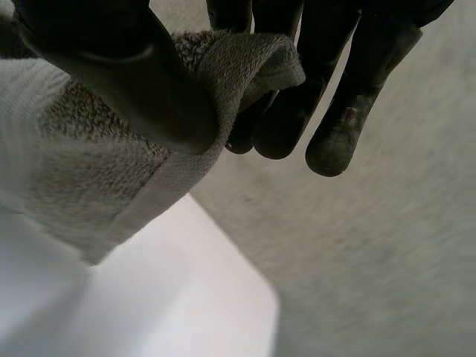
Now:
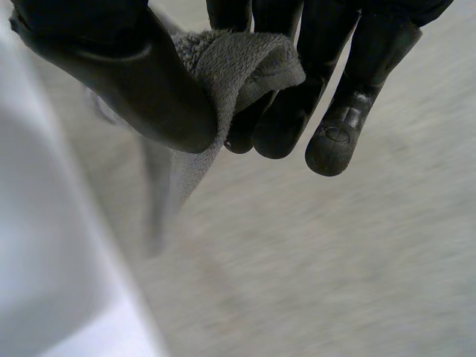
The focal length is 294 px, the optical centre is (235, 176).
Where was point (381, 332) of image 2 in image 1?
[390, 173]
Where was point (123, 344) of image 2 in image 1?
[196, 216]
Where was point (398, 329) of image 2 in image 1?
[404, 168]
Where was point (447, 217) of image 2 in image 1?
[446, 65]
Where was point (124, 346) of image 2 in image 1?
[198, 217]
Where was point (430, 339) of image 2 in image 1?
[430, 170]
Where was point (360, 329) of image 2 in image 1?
[373, 174]
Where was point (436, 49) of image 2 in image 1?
out of view
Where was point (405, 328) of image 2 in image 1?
[410, 166]
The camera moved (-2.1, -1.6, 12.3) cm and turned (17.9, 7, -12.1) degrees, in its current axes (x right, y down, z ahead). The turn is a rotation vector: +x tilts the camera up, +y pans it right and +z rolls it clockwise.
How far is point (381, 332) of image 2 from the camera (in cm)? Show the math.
Same point in image 1: (390, 173)
Lens distortion: small
Corrected for the turn = (390, 173) rotated by (-17.9, -7, 12.1) degrees = (342, 295)
Parallax in x = 342 − 381 = -39 px
Pixels from centre = 342 − 235 = 107 px
Depth = (focal length × move right − pixels from centre × move ahead) ÷ parallax = (294 × (-2.1) − 107 × 12.3) ÷ (-39) = (-617.4 − 1316.1) ÷ (-39) = -1933.5 ÷ (-39) = 49.6 cm
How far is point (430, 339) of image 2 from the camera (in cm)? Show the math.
Same point in image 1: (430, 170)
Lens distortion: small
Corrected for the turn = (430, 170) rotated by (-17.9, -7, 12.1) degrees = (380, 299)
Parallax in x = 380 − 430 = -50 px
Pixels from centre = 380 − 235 = 145 px
Depth = (focal length × move right − pixels from centre × move ahead) ÷ parallax = (294 × (-2.1) − 145 × 12.3) ÷ (-50) = (-617.4 − 1783.5) ÷ (-50) = -2400.9 ÷ (-50) = 48.0 cm
